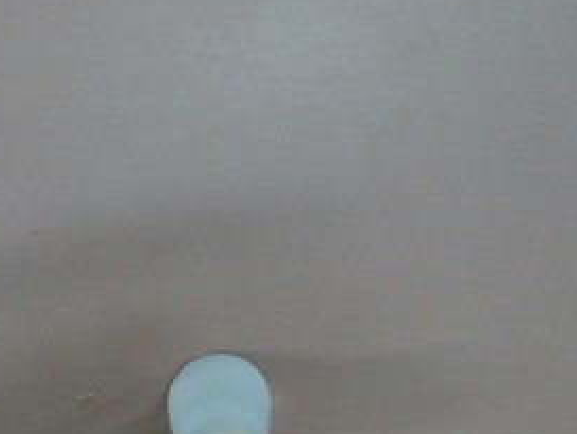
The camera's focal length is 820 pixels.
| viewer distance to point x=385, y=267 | 0.574m. |
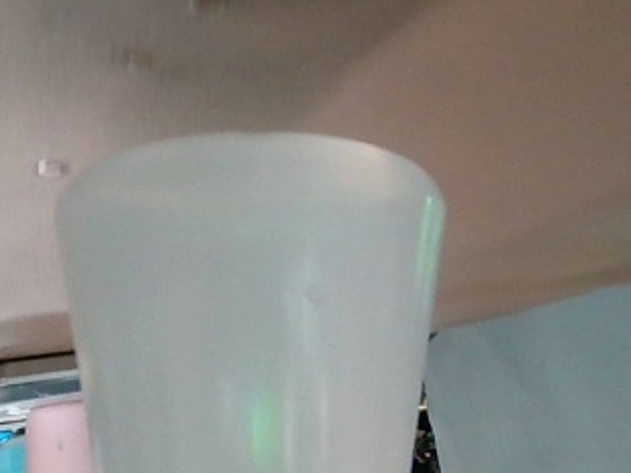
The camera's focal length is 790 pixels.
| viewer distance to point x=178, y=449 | 0.118m. |
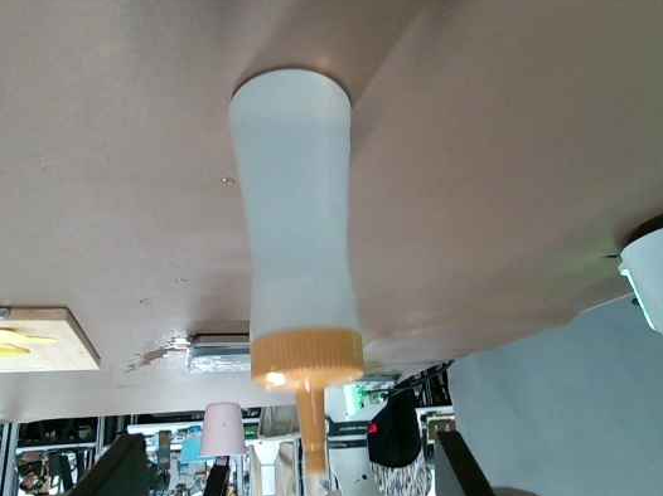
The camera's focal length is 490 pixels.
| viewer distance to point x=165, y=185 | 0.353m. |
